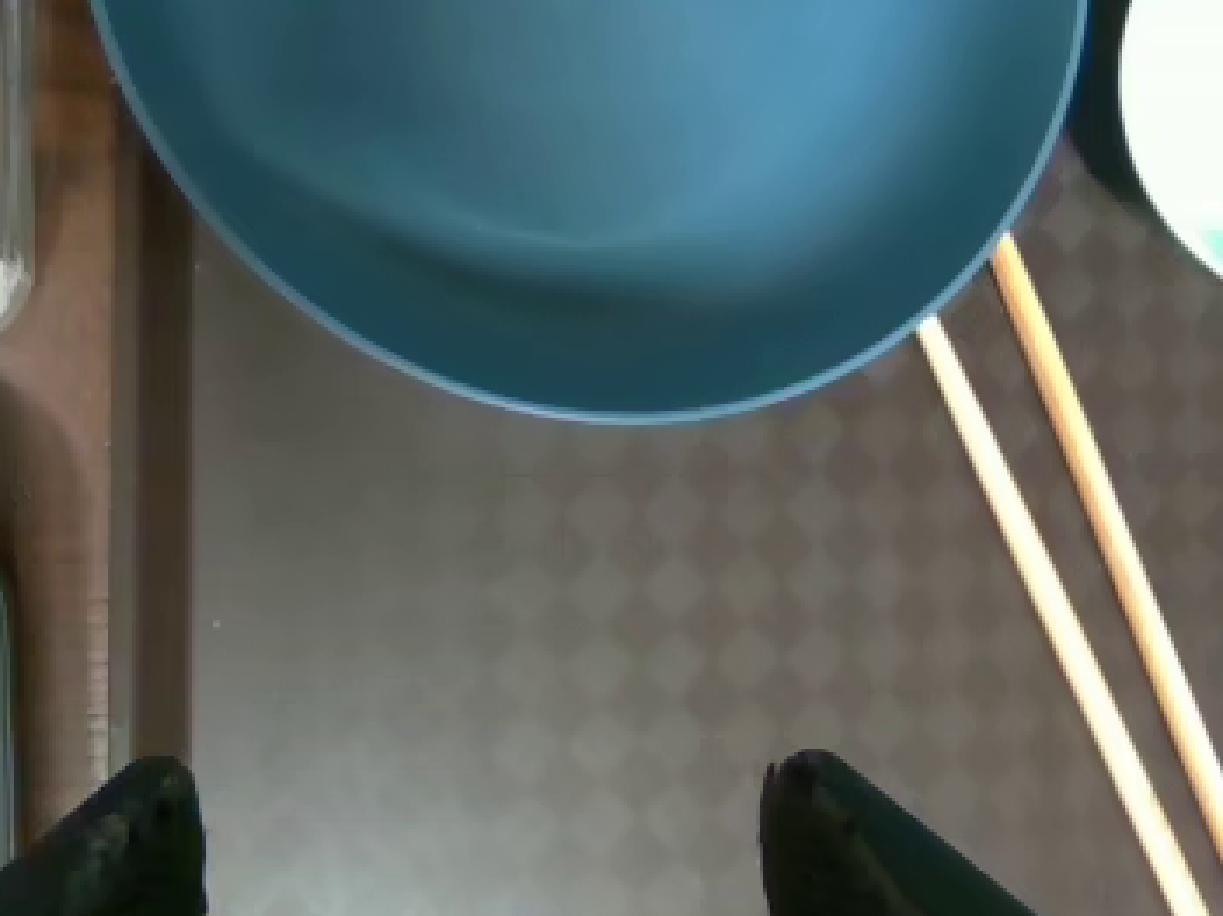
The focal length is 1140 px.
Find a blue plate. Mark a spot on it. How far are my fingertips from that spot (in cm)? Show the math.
Where the fingertips would meet: at (474, 813), depth ≈ 9.5 cm
Blue plate: at (597, 57), depth ≈ 26.3 cm
Ahead = object depth - fingertip depth = 26.3 - 9.5 = 16.8 cm
Right of the fingertips ≈ 2.7 cm
Down from the fingertips ≈ -11.6 cm
Straight-line distance = sqrt(ahead^2 + right^2 + down^2) = sqrt(16.8^2 + 2.7^2 + (-11.6)^2) = 20.6 cm
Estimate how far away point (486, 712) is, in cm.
25.2
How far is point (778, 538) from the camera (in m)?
0.267
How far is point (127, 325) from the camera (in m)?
0.241
